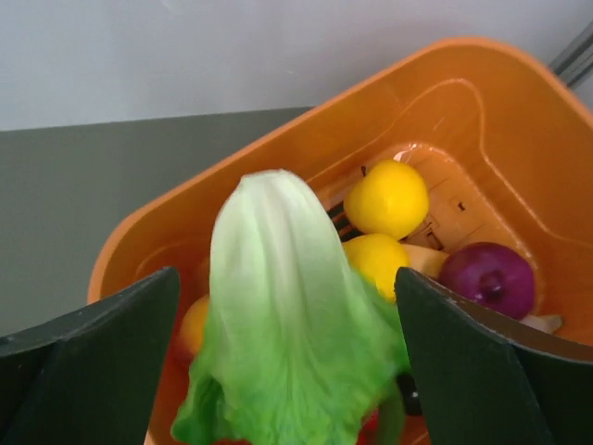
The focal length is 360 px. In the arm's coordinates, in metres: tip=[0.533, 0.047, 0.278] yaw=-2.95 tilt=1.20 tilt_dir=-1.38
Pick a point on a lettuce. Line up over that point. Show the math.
Lettuce: pixel (303, 352)
Where the gripper would land: (288, 288)
Error right in the image ≈ 0.008 m
Error up in the image ≈ -0.031 m
Image right, in the arm's axes = (cos(yaw), sin(yaw)) = (cos(-2.95), sin(-2.95)) = (-0.982, -0.190)
Image up, in the arm's axes = (-sin(yaw), cos(yaw)) = (0.190, -0.982)
Move = error right × image right + error up × image up = 0.008 × (-0.982, -0.190) + (-0.031) × (0.190, -0.982) = (-0.014, 0.029) m
Target = tip + move = (0.533, 0.047) + (-0.014, 0.029) = (0.519, 0.076) m
Distance to move = √((-0.014)² + 0.029²) = 0.032 m
Lined up to begin with (within 0.02 m)? 0.032 ≥ 0.02, so no
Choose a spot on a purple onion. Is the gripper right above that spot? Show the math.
Purple onion: pixel (488, 273)
Where the gripper would land: (288, 288)
Error right in the image ≈ 0.166 m
Error up in the image ≈ 0.030 m
Image right, in the arm's axes = (cos(yaw), sin(yaw)) = (cos(-2.95), sin(-2.95)) = (-0.982, -0.190)
Image up, in the arm's axes = (-sin(yaw), cos(yaw)) = (0.190, -0.982)
Move = error right × image right + error up × image up = 0.166 × (-0.982, -0.190) + 0.030 × (0.190, -0.982) = (-0.157, -0.061) m
Target = tip + move = (0.533, 0.047) + (-0.157, -0.061) = (0.376, -0.014) m
Distance to move = √((-0.157)² + (-0.061)²) = 0.168 m
Lined up (within 0.02 m)? 0.168 ≥ 0.02, so no
